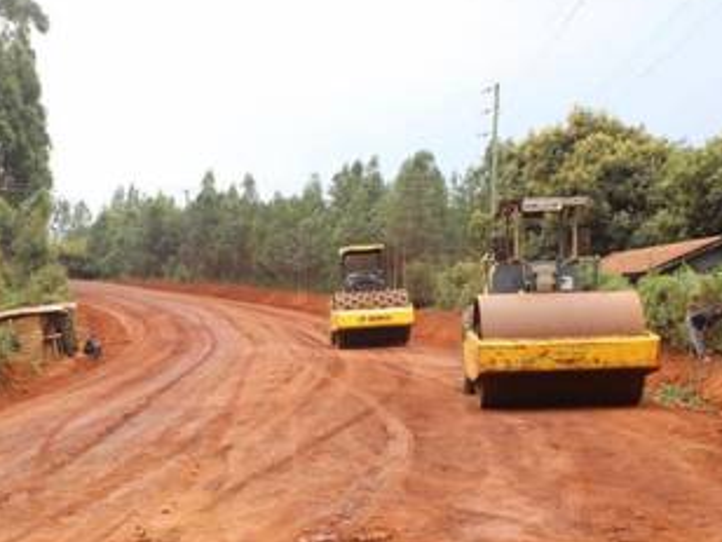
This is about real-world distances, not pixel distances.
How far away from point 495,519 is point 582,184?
3471cm

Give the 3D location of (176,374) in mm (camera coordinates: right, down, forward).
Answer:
(-4031, 2262, 25269)

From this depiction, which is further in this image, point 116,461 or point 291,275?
point 291,275

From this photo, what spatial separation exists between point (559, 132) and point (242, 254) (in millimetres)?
29743

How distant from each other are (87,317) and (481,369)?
115 feet

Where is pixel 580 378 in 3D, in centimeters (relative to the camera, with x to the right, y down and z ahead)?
(281, 140, 1551)

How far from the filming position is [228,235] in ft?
240

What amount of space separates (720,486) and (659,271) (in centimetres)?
2237

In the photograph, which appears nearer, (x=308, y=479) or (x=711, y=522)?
(x=711, y=522)

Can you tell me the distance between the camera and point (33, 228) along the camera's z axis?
1850 inches

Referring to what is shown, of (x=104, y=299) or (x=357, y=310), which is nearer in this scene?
(x=357, y=310)

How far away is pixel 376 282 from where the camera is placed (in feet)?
117

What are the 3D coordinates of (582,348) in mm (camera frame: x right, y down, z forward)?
(2742, 975, 15007)

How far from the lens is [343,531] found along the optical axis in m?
8.31

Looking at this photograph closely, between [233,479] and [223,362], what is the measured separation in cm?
1719

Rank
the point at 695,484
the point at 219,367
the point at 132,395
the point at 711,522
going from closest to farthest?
the point at 711,522 → the point at 695,484 → the point at 132,395 → the point at 219,367

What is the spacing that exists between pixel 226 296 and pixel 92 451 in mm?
55585

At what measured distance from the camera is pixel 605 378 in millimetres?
15602

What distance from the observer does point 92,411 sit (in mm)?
17730

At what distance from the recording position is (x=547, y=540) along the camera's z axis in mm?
7980

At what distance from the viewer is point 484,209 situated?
51.2m

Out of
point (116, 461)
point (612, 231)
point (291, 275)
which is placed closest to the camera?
point (116, 461)

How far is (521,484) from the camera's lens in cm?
1015
